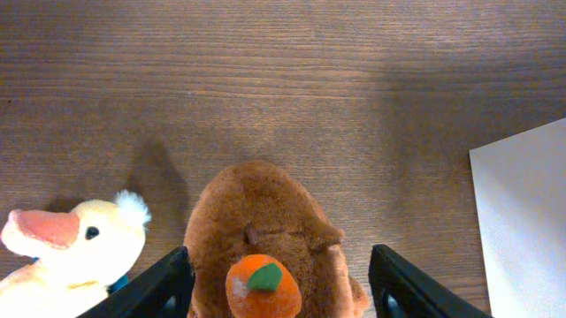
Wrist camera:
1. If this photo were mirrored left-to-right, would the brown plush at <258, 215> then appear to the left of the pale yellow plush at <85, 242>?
Yes.
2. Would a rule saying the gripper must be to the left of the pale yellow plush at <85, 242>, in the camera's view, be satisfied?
No.
